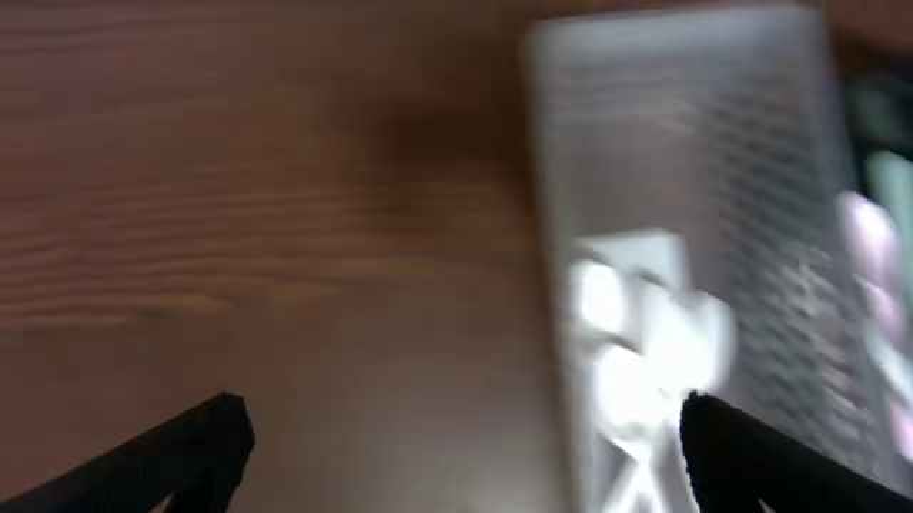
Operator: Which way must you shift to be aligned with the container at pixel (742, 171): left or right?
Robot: Hmm, right.
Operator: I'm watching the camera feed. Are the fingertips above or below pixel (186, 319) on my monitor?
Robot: In the image, the fingertips are below pixel (186, 319).
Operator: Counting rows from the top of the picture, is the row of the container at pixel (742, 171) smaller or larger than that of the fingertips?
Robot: The row number is smaller for the container at pixel (742, 171).
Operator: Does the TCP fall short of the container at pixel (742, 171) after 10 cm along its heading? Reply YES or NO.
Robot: YES
